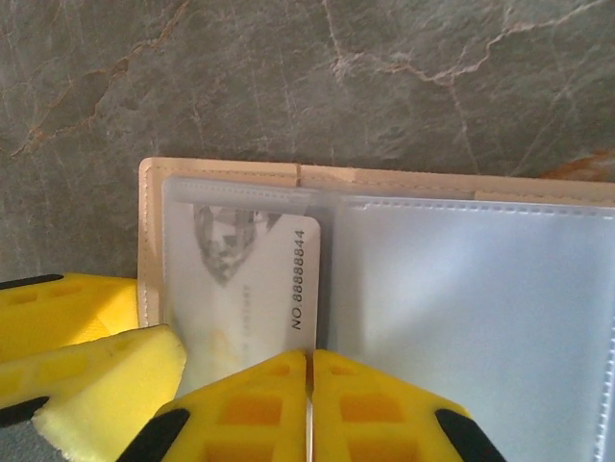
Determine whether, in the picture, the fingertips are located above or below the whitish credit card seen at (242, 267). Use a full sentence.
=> In the picture, the fingertips are below the whitish credit card seen at (242, 267).
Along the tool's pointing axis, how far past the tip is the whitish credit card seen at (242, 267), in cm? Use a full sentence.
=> To be level with the whitish credit card seen at (242, 267), the gripper must still advance 1.8 cm.
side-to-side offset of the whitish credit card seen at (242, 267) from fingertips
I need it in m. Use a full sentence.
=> The TCP must translate sideways to align with the whitish credit card seen at (242, 267), by 0.019 m to the left.
